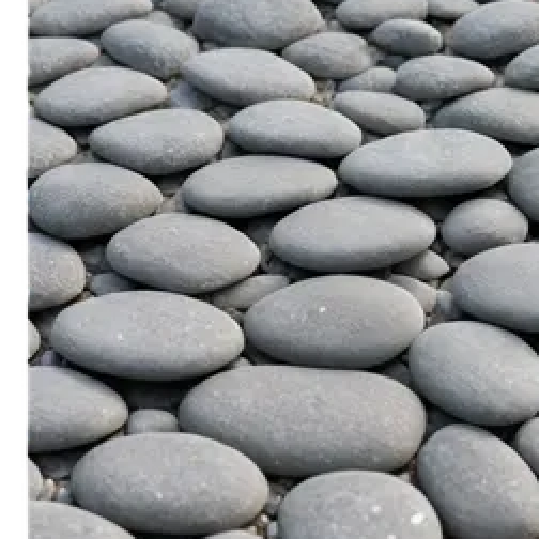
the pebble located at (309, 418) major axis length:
10 cm
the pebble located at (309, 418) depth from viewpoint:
65 cm
